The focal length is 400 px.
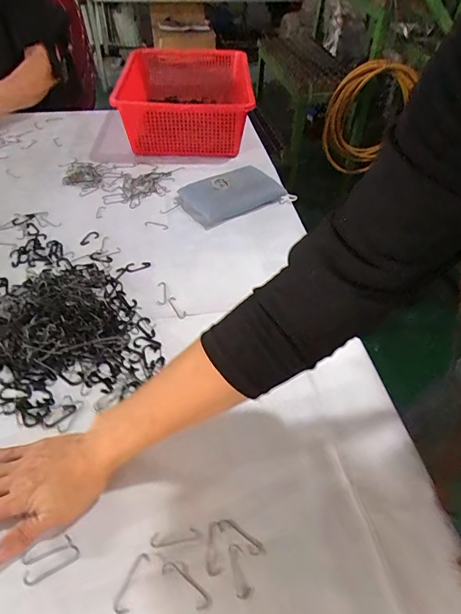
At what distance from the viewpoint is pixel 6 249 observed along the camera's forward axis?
23.92 inches

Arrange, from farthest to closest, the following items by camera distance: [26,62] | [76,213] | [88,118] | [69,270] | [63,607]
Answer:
1. [88,118]
2. [26,62]
3. [76,213]
4. [69,270]
5. [63,607]

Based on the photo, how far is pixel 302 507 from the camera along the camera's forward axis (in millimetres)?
376

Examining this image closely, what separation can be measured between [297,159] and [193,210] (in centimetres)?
111.0

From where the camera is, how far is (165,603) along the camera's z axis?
1.058ft

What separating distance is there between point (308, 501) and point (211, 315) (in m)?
0.250

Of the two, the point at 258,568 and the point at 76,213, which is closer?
the point at 258,568

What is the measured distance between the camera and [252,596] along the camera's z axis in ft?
1.075

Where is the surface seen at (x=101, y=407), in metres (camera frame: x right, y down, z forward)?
(-0.139, 0.108, 0.429)

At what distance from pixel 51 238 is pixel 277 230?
363mm

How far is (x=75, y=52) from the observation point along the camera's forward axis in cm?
120.8

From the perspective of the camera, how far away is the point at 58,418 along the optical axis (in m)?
0.426

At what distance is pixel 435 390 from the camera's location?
1.806 ft

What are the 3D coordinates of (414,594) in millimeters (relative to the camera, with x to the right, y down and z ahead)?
(156, 243, 336)

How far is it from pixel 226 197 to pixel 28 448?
475 millimetres

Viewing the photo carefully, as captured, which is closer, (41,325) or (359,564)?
(359,564)

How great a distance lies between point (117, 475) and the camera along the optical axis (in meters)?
0.379

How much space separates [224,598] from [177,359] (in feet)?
0.654

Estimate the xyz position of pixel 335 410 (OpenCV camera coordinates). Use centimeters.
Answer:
(11.7, 11.5, 44.5)

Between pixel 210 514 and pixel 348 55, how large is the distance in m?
2.411

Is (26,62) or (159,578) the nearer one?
(159,578)

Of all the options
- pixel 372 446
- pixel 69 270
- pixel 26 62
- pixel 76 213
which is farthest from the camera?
pixel 26 62

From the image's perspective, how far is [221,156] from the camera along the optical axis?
32.10 inches
